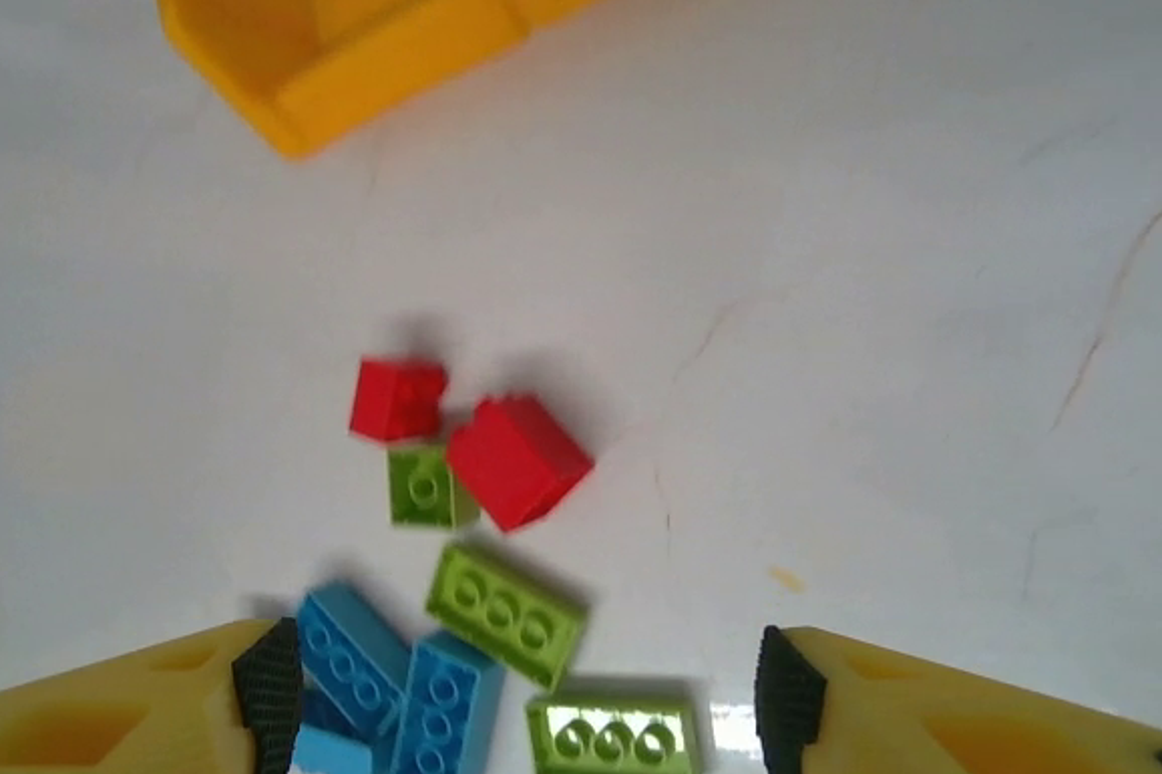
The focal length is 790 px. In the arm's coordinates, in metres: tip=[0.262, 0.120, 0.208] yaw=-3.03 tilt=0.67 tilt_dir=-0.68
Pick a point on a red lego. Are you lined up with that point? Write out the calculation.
Red lego: at (515, 459)
Going straight down, the gripper lands at: (807, 477)
Error right in the picture ≈ -0.093 m
Error up in the picture ≈ 0.003 m
Picture right, in the arm's axes = (cos(yaw), sin(yaw)) = (cos(-3.03), sin(-3.03)) = (-0.994, -0.111)
Picture up, in the arm's axes = (-sin(yaw), cos(yaw)) = (0.111, -0.994)
Move = error right × picture right + error up × picture up = -0.093 × (-0.994, -0.111) + 0.003 × (0.111, -0.994) = (0.093, 0.007) m
New position = tip + move = (0.262, 0.120) + (0.093, 0.007) = (0.355, 0.127) m
Length of the move = √(0.093² + 0.007²) = 0.093 m
Lined up (within 0.02 m)? 0.093 ≥ 0.02, so no
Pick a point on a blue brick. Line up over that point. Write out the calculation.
Blue brick: at (453, 684)
Going straight down, the gripper lands at: (807, 477)
Error right in the picture ≈ -0.128 m
Error up in the picture ≈ -0.088 m
Picture right, in the arm's axes = (cos(yaw), sin(yaw)) = (cos(-3.03), sin(-3.03)) = (-0.994, -0.111)
Picture up, in the arm's axes = (-sin(yaw), cos(yaw)) = (0.111, -0.994)
Move = error right × picture right + error up × picture up = -0.128 × (-0.994, -0.111) + (-0.088) × (0.111, -0.994) = (0.117, 0.102) m
New position = tip + move = (0.262, 0.120) + (0.117, 0.102) = (0.379, 0.222) m
Length of the move = √(0.117² + 0.102²) = 0.155 m
Lined up before moving (within 0.02 m)? 0.155 ≥ 0.02, so no
